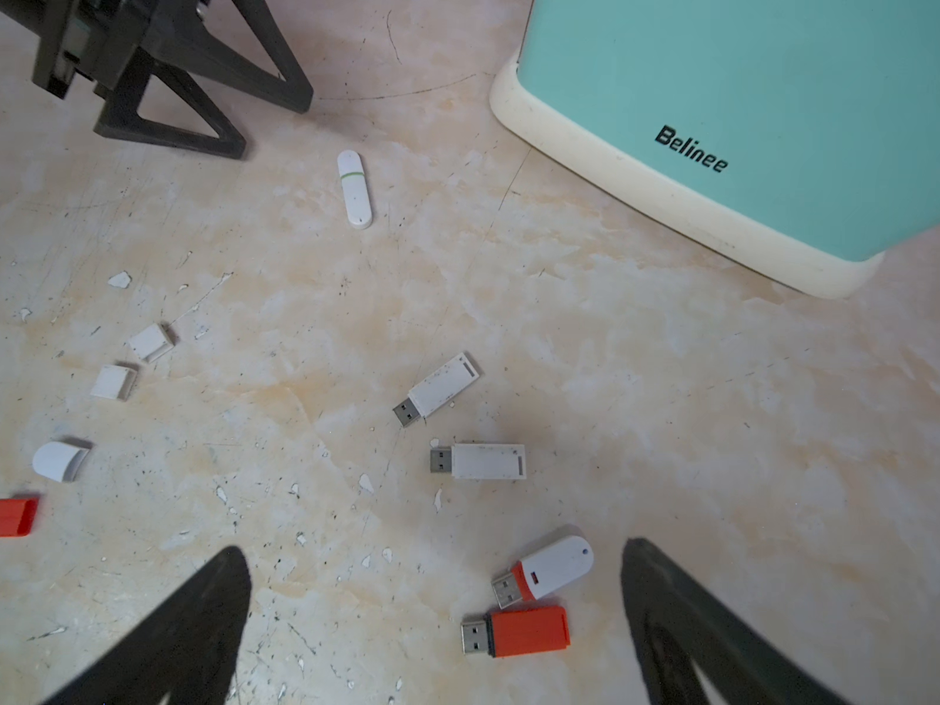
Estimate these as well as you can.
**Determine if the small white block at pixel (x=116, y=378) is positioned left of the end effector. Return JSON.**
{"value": true}

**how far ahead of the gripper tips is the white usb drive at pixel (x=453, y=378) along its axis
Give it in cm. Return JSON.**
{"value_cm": 14}

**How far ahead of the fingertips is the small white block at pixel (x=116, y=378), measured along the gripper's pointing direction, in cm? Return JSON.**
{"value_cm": 13}

